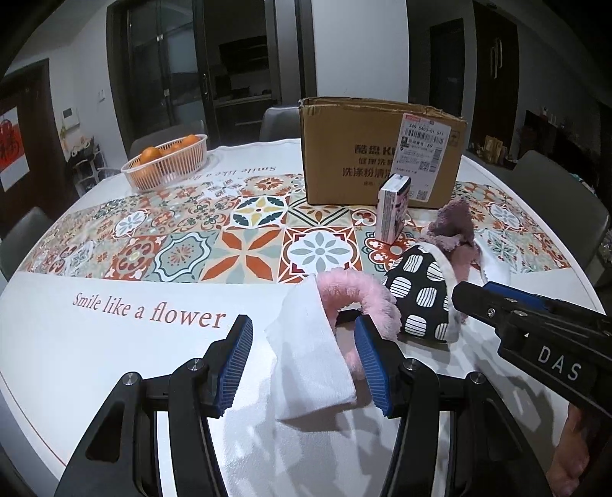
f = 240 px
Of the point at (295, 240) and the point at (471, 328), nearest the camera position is the point at (471, 328).
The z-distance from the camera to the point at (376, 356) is 84 mm.
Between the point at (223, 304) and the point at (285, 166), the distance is 364 mm.
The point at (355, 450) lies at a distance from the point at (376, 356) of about 98 mm.
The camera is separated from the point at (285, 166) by 484 mm.
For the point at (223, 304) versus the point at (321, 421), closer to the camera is the point at (321, 421).
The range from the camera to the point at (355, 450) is 118 mm.
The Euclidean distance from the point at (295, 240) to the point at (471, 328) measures 222 mm.
